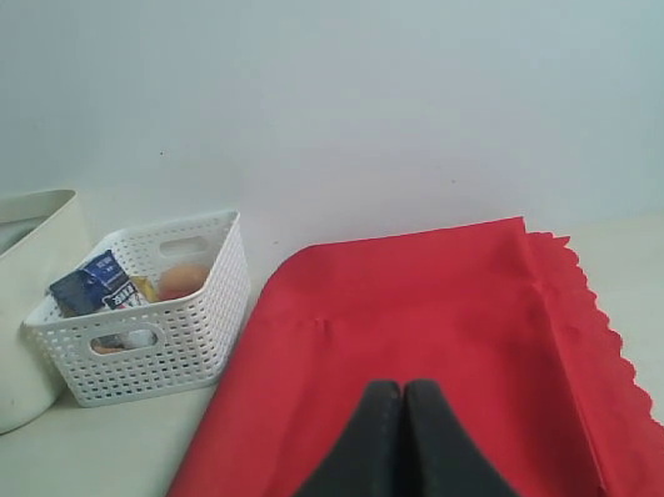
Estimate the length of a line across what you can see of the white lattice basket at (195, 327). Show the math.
Real span ~ 20.3 cm
Edges: (31, 331), (247, 294)
Span in the image = sqrt((247 - 31)**2 + (331 - 294)**2) = 219 px
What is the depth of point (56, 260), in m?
0.571
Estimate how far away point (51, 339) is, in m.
0.500
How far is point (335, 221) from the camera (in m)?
0.699
